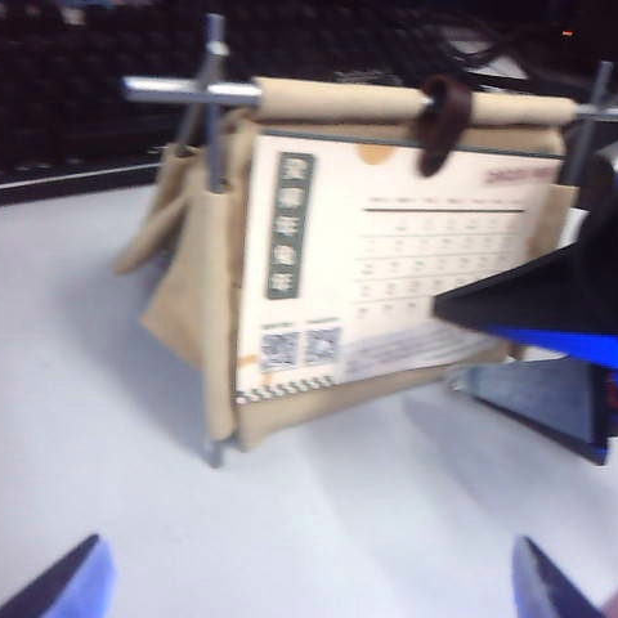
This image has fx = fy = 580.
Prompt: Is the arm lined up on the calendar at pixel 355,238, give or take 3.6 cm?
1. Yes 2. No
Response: 1.

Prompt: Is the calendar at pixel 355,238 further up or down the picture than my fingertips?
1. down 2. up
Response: 2.

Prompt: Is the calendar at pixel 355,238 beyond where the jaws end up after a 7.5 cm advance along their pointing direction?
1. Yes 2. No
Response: 1.

